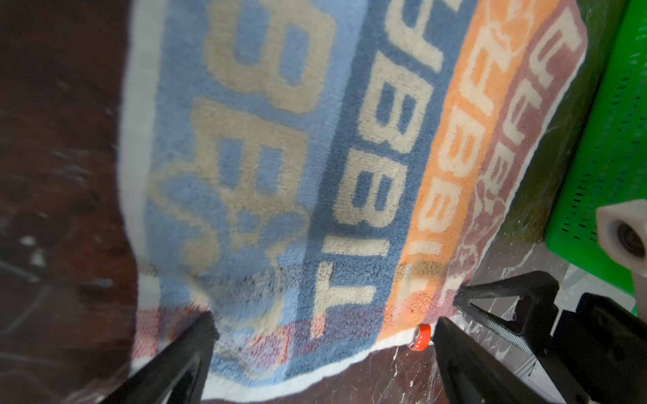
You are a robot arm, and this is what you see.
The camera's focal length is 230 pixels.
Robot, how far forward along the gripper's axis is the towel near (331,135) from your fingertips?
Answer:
Something like 3.4 centimetres.
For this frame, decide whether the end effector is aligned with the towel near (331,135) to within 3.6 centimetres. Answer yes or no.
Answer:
No.
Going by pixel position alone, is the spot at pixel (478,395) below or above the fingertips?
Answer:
The spot at pixel (478,395) appears below the fingertips in the image.
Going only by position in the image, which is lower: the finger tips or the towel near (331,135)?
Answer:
In the image, the finger tips appear lower than the towel near (331,135).
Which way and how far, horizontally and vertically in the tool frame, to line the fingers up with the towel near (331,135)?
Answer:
Go 0.5 centimetres right and 6.8 centimetres up.
